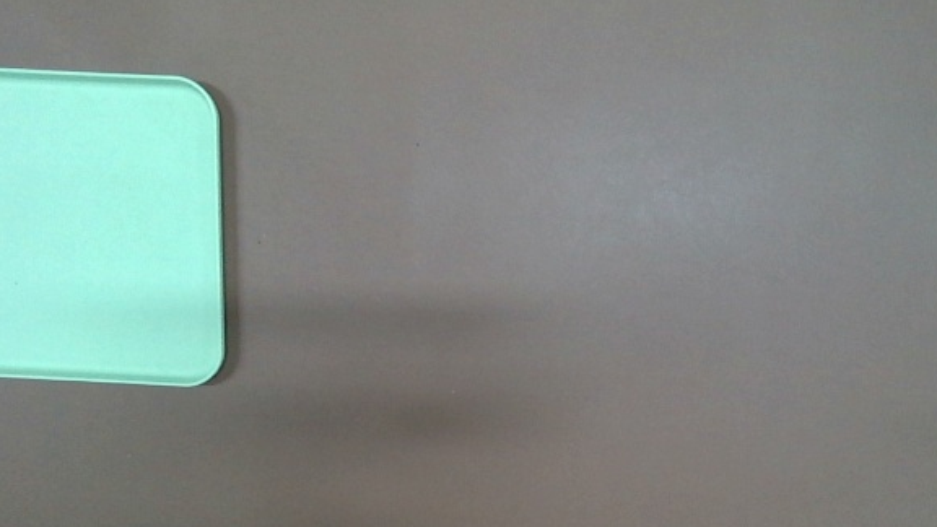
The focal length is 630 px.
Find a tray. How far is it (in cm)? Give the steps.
Position in the image: (111, 265)
Edges: (110, 75), (110, 381)
Size in pixels = 381 - 75 = 306 px
Actual size: about 26.6 cm
Distance = focal length * actual size / size in pixels = 630 * 26.6 / 306 = 54.8 cm
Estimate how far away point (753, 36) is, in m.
0.51
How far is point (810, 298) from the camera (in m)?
0.54
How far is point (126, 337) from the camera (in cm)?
56.1
